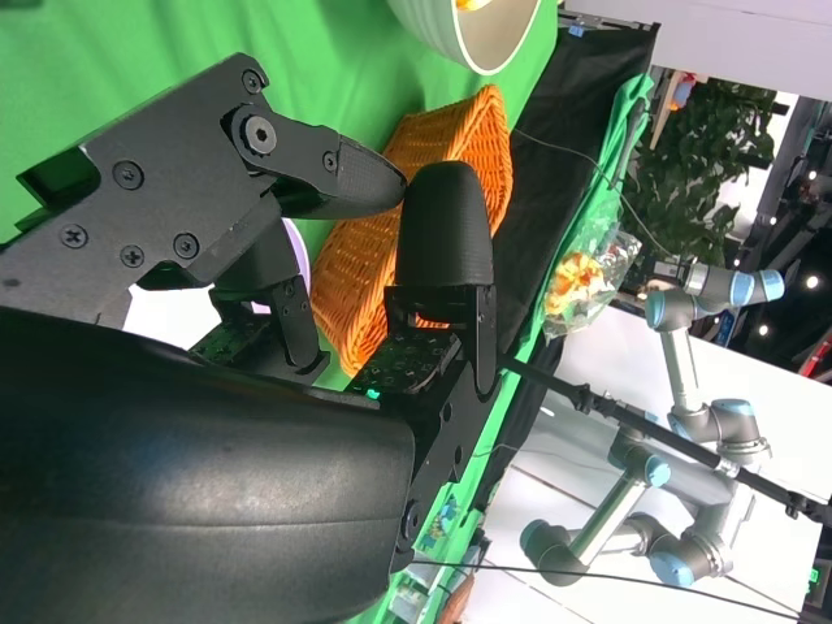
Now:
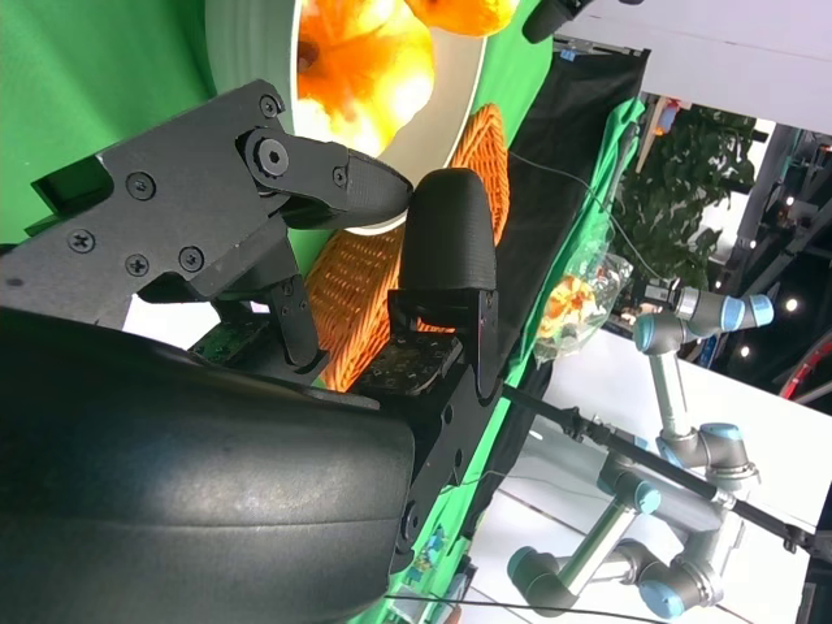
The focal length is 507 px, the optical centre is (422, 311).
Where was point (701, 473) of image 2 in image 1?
[712, 448]
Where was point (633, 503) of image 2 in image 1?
[643, 477]
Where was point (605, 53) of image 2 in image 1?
[614, 28]
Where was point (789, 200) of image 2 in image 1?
[812, 175]
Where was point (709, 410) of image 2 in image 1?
[720, 386]
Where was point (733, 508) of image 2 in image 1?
[741, 479]
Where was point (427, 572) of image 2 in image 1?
[440, 540]
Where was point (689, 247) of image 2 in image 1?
[705, 224]
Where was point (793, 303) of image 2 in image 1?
[814, 280]
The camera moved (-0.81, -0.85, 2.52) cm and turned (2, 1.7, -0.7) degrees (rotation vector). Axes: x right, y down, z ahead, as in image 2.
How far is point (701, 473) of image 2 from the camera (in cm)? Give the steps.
Same point in image 1: (712, 448)
Lens distortion: small
With the camera's turn undone = (712, 448) rotated by (-2, -1.7, 0.7) degrees = (693, 468)
Parallax in x = 693 - 701 = -8 px, too small to triangulate
Depth by eye ≈ 143.9 cm
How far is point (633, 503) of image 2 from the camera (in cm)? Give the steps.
Same point in image 1: (643, 477)
Lens distortion: small
With the camera's turn undone = (643, 477) rotated by (-2, -1.7, 0.7) degrees = (626, 497)
Parallax in x = 626 - 633 = -7 px, too small to triangulate
Depth by eye ≈ 122.8 cm
